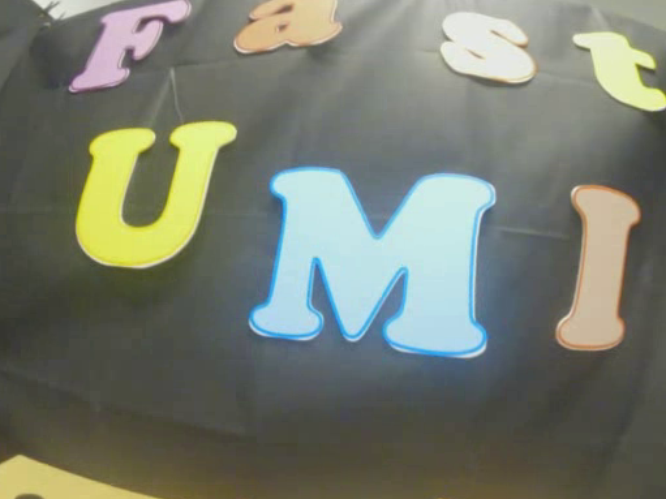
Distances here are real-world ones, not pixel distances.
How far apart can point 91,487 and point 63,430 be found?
129 millimetres

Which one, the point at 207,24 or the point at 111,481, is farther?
the point at 207,24

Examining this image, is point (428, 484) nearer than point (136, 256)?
Yes

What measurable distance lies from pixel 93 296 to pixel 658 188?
1.033 meters

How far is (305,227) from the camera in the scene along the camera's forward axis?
61.8 centimetres

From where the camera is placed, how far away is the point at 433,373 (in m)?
0.561

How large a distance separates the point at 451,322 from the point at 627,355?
0.332m

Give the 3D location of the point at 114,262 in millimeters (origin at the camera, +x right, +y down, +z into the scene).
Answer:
(-361, 12, 625)

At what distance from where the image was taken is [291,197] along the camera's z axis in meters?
0.633

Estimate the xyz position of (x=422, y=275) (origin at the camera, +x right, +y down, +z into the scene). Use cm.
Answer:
(12.9, 4.1, 58.7)

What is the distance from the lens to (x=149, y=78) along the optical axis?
718 mm

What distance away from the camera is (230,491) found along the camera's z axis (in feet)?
1.747

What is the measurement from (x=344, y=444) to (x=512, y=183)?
529 mm

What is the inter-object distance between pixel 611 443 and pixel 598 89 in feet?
2.498

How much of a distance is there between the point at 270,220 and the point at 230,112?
253 mm

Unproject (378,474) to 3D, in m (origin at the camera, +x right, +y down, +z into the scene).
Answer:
(0.068, 0.376, 0.531)

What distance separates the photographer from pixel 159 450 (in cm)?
55.0

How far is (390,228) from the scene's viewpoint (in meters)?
0.609

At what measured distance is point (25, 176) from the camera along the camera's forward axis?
65.8 centimetres

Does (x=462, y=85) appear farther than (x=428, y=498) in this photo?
Yes

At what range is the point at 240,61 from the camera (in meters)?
0.725
